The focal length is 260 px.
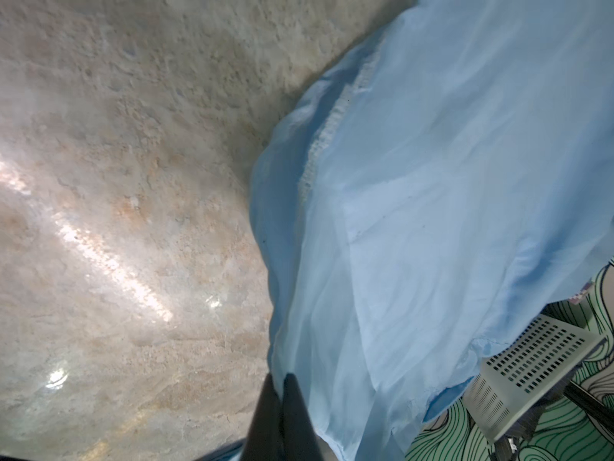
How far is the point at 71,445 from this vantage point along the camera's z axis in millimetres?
143

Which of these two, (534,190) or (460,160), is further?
(534,190)

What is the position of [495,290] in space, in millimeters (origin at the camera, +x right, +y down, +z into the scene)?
(261, 79, 394)

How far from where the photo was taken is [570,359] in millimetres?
560

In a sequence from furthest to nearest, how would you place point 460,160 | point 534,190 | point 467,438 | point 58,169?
point 467,438, point 534,190, point 460,160, point 58,169

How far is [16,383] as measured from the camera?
4.32 inches

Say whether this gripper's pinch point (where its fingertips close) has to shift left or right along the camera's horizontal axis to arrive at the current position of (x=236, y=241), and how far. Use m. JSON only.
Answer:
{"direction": "left", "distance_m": 0.029}

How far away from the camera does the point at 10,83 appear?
71 mm

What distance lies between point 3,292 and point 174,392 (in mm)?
119

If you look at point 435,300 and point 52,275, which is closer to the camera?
point 52,275

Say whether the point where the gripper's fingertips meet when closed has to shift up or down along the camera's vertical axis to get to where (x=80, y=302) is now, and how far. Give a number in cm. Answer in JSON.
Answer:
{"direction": "up", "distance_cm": 2.1}

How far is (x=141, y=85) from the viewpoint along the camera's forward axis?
0.295 feet

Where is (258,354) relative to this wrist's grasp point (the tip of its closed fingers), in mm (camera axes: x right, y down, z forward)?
(-27, 39, 109)

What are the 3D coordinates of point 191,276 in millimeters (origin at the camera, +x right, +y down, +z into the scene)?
(-65, 24, 137)

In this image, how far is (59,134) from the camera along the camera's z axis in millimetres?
83

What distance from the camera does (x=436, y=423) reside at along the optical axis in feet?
2.691

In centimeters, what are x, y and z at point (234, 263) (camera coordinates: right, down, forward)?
(-4.3, 1.8, 14.8)

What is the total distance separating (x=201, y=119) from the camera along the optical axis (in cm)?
10.6

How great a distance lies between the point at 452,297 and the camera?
13.70 inches

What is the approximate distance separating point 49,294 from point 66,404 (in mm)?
75

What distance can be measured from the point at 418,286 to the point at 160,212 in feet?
0.832

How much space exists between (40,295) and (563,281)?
54.4 cm

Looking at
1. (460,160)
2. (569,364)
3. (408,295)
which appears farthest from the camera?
(569,364)

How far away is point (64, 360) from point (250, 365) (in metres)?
0.122

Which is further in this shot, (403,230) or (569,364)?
(569,364)

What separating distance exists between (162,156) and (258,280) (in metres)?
0.090

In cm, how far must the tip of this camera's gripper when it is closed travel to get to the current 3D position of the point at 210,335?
9.0
